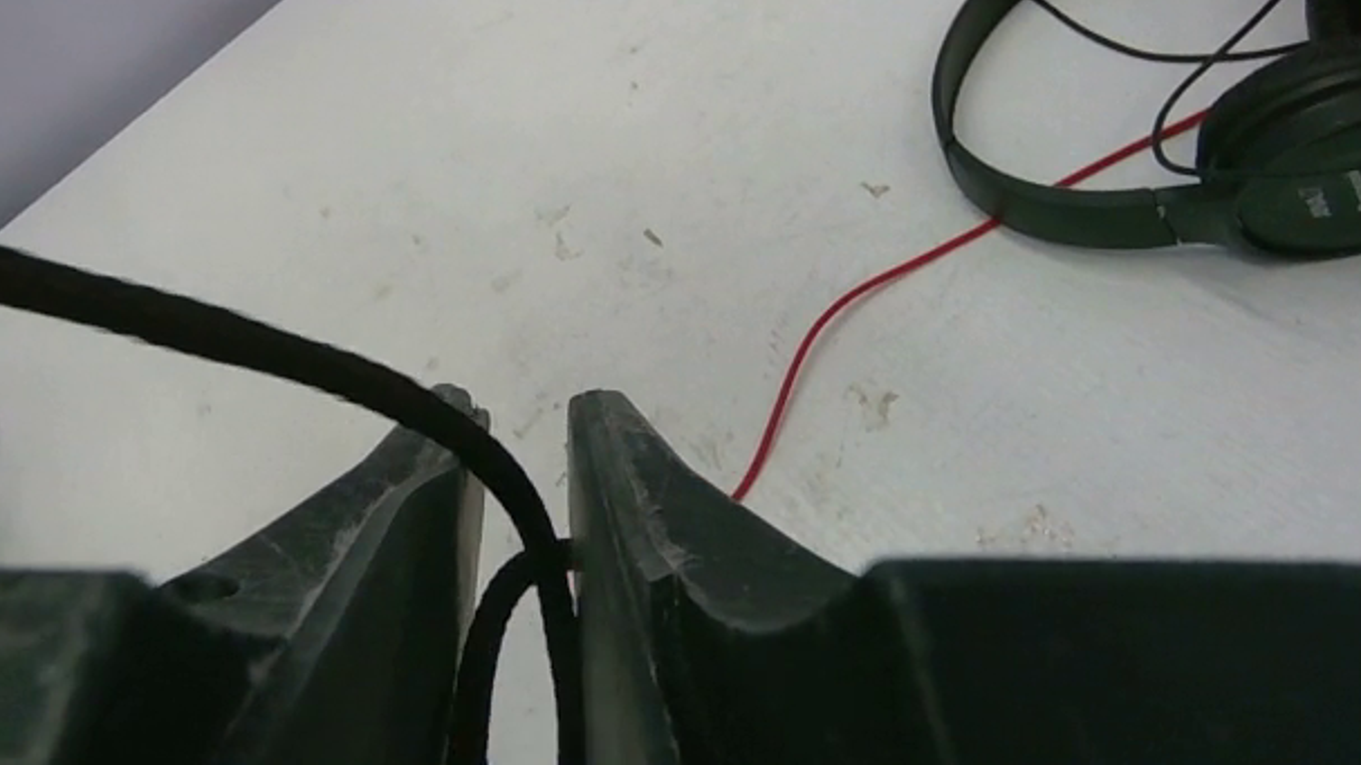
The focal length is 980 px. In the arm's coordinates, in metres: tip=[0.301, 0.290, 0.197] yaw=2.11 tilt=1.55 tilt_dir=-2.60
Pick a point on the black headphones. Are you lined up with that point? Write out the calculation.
Black headphones: at (1346, 151)
Spot straight below the gripper: (795, 727)
Error right in the image ≈ 0.183 m
Error up in the image ≈ 0.114 m
Image right, in the arm's axes = (cos(yaw), sin(yaw)) = (cos(2.11), sin(2.11)) = (-0.513, 0.858)
Image up, in the arm's axes = (-sin(yaw), cos(yaw)) = (-0.858, -0.513)
Move = error right × image right + error up × image up = 0.183 × (-0.513, 0.858) + 0.114 × (-0.858, -0.513) = (-0.192, 0.099) m
Target = tip + move = (0.301, 0.290) + (-0.192, 0.099) = (0.109, 0.389) m
Distance to move = √((-0.192)² + 0.099²) = 0.216 m
Lined up (within 0.02 m)? 0.216 ≥ 0.02, so no
